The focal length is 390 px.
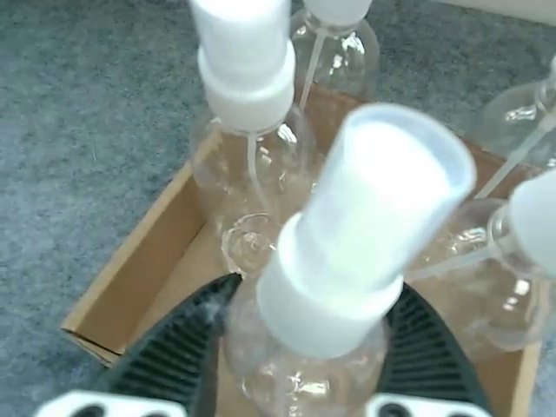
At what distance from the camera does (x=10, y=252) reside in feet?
0.631

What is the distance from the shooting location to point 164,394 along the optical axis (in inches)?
3.19

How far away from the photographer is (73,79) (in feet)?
0.818

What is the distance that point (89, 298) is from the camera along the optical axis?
0.140 meters

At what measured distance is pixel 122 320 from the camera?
0.161 m

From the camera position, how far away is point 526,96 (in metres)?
0.122

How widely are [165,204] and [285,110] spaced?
83 mm

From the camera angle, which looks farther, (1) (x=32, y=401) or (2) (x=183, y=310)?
(1) (x=32, y=401)

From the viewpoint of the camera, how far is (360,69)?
5.57 inches

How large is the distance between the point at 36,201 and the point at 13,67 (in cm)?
11.0

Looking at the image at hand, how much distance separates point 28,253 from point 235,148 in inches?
5.71

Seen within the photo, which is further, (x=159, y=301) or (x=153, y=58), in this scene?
(x=153, y=58)

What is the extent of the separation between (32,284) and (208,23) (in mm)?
173

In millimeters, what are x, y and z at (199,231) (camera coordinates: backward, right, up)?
(-197, -45, -11)

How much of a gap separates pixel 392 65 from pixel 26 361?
262 mm

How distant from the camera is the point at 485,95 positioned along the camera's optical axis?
0.832ft

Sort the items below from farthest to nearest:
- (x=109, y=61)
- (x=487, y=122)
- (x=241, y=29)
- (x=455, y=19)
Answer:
(x=455, y=19), (x=109, y=61), (x=487, y=122), (x=241, y=29)

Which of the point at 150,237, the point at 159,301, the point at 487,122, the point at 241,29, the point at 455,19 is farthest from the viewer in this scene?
the point at 455,19

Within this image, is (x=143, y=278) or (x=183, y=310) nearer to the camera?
(x=183, y=310)

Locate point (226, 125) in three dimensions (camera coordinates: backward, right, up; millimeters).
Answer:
(-101, -16, 22)

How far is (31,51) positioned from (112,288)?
205 mm

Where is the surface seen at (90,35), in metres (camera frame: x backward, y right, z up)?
(-0.269, -0.135, 0.119)

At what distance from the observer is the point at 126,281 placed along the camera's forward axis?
15.3 centimetres
